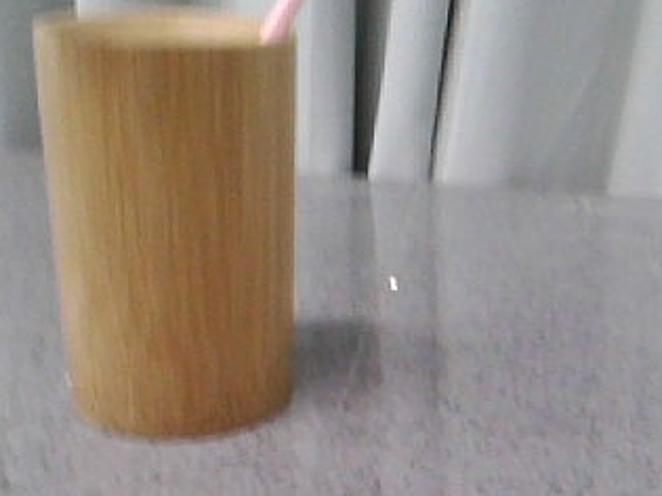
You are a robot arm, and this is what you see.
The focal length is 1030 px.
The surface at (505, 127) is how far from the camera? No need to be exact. ~0.67m.
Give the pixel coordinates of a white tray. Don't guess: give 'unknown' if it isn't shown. unknown
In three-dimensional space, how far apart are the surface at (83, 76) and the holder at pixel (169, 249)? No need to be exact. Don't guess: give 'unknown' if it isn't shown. ~0.06m.
